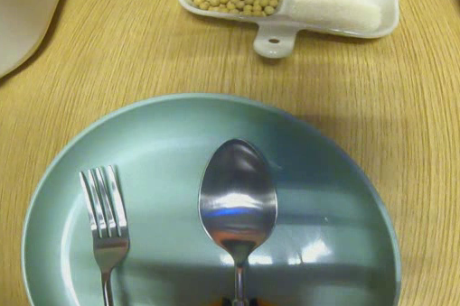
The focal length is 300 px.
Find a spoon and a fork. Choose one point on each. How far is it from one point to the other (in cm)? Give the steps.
Spoon: at (236, 193), depth: about 14.5 cm
Fork: at (99, 178), depth: about 16.1 cm
Offset in the image plane: about 8.2 cm
Depth offset = 16.1 - 14.5 = 1.6 cm
Distance = sqrt(offset in the image plane^2 + depth offset^2) = sqrt(8.2^2 + 1.6^2) = 8.4 cm
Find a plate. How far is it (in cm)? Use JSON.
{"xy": [324, 265], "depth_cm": 14.7}
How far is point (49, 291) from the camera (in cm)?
14.6
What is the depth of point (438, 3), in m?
0.175
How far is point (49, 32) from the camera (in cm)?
21.1
